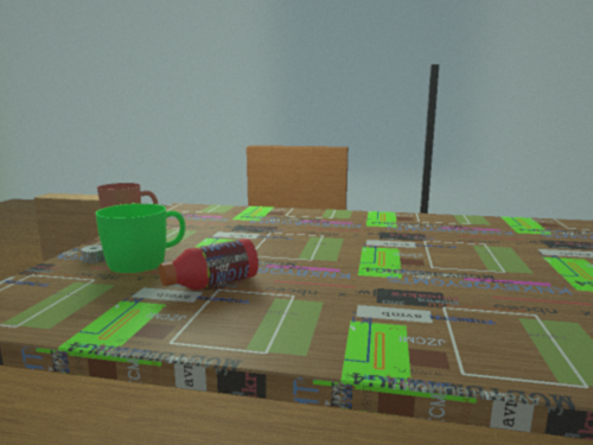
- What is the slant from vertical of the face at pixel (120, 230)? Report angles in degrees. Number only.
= 2
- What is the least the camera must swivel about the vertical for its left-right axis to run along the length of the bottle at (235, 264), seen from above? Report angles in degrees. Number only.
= 34
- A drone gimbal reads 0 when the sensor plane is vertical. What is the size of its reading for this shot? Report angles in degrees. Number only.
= 14
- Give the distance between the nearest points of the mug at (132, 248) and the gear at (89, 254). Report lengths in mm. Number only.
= 13
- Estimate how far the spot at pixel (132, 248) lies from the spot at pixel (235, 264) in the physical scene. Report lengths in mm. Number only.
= 161
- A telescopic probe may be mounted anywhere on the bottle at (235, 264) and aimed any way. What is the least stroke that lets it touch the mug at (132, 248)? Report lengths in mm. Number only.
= 74
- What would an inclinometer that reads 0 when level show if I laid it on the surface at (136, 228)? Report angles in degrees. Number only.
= 88
